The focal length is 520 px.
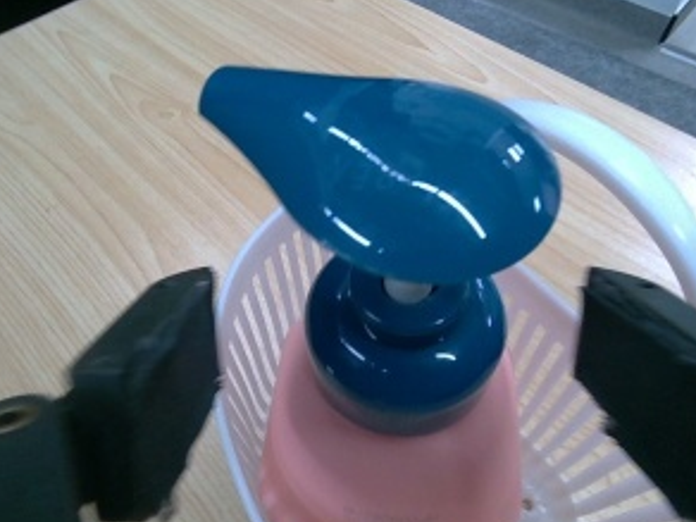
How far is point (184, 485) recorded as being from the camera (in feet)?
0.663

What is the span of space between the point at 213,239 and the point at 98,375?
0.214 metres

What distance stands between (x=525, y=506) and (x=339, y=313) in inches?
5.73

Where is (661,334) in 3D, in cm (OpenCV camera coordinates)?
(4.4, 1.0, 7.2)

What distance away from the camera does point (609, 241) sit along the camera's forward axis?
0.266m

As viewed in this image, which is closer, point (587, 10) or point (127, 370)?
point (127, 370)

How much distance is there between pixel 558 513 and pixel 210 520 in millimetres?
130

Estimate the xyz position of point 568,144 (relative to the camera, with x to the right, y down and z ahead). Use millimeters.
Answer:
(45, -24, 106)

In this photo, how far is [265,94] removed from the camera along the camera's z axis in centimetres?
6.5

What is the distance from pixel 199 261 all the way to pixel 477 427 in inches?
7.45

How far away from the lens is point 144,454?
0.065m

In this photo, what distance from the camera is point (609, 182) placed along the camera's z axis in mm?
104

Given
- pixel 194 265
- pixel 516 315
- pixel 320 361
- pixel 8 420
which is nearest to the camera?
pixel 8 420

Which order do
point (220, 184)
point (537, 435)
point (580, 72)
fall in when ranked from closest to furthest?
point (537, 435) → point (220, 184) → point (580, 72)

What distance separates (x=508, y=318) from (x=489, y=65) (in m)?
0.247

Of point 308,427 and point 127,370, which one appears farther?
point 308,427

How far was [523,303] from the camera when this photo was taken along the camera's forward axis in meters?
0.148

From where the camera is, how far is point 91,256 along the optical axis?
26.6 cm

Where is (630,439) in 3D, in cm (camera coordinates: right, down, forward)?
(4.4, 2.8, 8.0)

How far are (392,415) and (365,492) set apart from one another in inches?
1.13

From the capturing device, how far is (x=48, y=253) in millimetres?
267

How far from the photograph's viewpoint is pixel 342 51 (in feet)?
1.182

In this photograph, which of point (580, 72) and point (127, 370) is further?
point (580, 72)
